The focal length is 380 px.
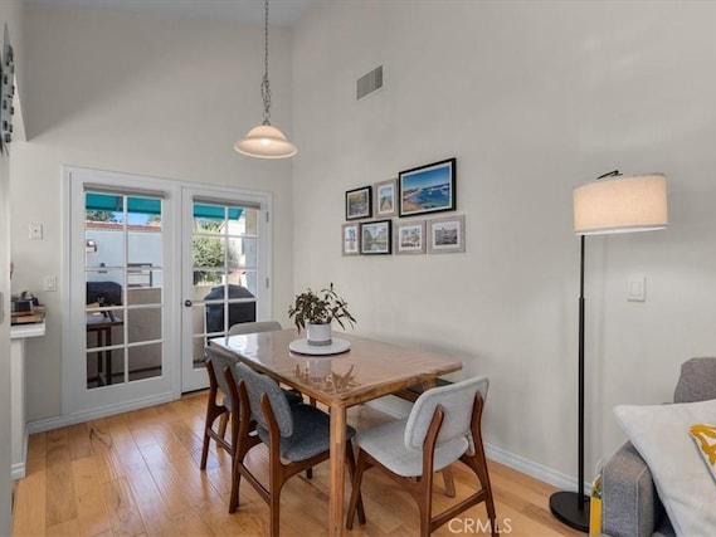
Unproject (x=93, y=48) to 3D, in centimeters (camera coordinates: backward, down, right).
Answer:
(-317, -187, -225)

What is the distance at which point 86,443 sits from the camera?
8.90 feet

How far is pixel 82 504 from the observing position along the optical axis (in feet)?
6.62

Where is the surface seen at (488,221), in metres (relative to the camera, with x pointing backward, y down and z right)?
(-2.60, -0.31, 0.87)

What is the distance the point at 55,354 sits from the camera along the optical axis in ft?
9.72

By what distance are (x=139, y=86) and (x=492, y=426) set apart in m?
4.03

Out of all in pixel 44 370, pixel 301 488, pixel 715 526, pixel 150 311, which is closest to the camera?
pixel 715 526

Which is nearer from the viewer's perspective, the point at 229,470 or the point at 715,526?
the point at 715,526

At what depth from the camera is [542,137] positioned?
2330 mm

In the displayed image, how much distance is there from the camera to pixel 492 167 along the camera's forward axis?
257cm

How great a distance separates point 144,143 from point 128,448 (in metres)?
2.54

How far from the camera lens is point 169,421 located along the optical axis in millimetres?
3100

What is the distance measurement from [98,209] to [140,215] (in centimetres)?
32

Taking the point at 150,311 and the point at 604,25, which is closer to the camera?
the point at 604,25

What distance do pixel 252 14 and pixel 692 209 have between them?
4.00m

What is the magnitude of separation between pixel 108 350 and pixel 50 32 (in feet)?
8.65

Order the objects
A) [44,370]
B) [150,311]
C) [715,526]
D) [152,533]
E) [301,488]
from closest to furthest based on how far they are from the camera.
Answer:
[715,526] < [152,533] < [301,488] < [44,370] < [150,311]

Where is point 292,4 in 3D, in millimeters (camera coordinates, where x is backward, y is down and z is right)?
(-3919, -2713, -677)

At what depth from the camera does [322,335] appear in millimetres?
2350

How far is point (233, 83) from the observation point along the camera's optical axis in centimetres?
394

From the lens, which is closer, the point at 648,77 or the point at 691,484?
the point at 691,484

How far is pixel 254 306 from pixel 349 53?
2731 millimetres

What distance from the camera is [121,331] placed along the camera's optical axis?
333cm
